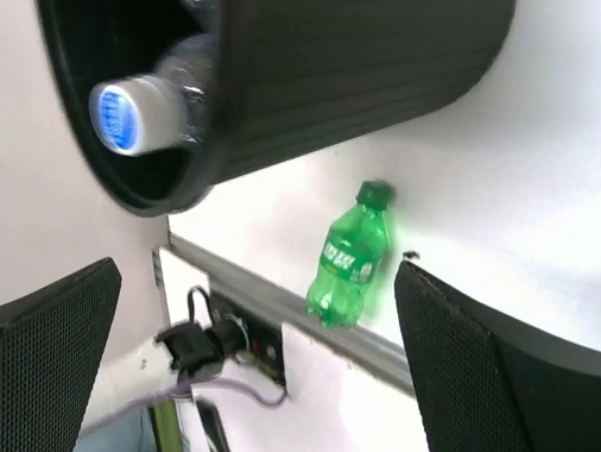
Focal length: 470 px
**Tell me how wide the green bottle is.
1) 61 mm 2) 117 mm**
1)

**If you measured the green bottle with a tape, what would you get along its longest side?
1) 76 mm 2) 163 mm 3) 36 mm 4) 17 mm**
2)

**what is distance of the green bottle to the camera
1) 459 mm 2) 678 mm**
1)

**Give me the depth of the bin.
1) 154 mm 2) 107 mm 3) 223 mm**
3)

